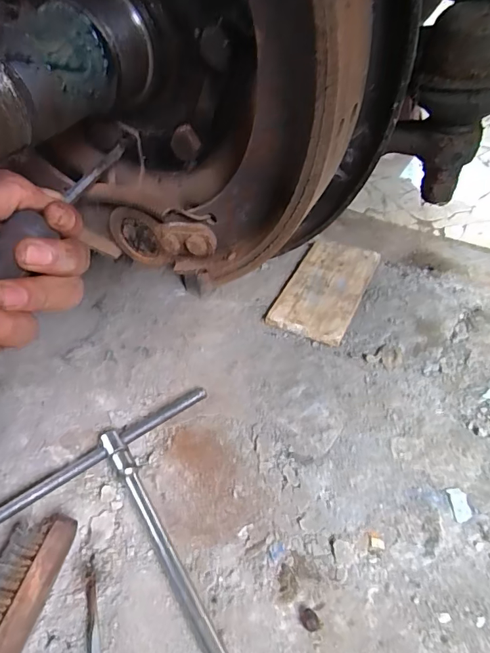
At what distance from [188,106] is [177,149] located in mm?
24

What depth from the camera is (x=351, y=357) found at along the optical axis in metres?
0.550

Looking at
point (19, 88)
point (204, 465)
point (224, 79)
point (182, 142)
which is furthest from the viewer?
point (204, 465)

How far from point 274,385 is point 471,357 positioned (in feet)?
0.762

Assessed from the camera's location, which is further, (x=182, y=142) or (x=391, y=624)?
(x=391, y=624)

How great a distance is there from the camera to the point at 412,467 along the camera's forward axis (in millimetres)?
457

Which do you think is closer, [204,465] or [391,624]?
[391,624]

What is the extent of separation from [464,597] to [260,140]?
40.0 cm

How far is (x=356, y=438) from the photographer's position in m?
0.479

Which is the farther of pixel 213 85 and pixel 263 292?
pixel 263 292

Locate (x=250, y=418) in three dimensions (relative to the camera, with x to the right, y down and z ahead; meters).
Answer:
(0.006, 0.104, 0.506)

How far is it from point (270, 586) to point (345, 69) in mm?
400

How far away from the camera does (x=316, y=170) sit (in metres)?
0.179

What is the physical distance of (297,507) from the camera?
440 millimetres

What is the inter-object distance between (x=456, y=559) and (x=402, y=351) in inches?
9.09

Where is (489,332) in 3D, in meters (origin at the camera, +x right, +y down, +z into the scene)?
(0.293, 0.007, 0.534)

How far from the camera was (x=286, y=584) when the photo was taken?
15.57 inches

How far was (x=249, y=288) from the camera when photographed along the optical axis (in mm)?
638

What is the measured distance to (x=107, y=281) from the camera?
2.198 feet

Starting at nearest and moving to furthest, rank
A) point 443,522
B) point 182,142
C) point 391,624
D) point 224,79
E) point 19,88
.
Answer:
point 19,88, point 224,79, point 182,142, point 391,624, point 443,522

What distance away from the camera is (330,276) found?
24.48 inches

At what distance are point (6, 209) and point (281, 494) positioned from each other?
362mm

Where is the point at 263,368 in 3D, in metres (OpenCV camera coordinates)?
(0.022, 0.051, 0.541)
